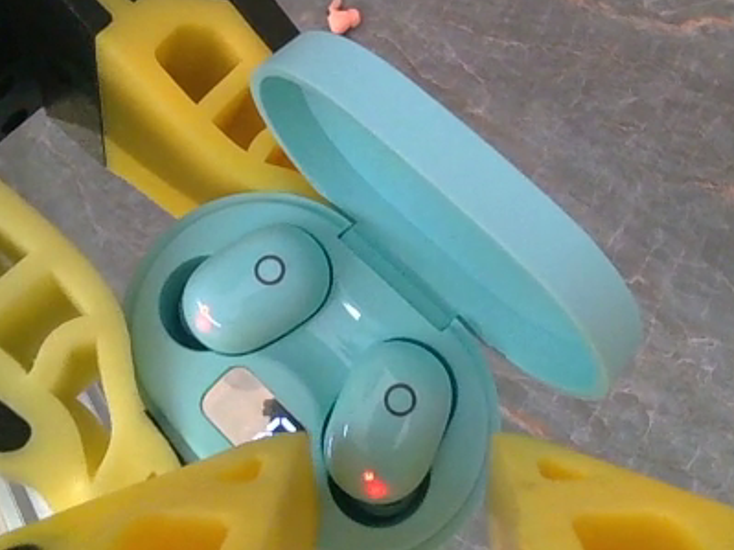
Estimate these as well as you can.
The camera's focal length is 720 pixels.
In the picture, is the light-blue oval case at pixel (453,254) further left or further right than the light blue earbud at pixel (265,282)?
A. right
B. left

A. right

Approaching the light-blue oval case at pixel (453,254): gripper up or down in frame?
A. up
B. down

A. up

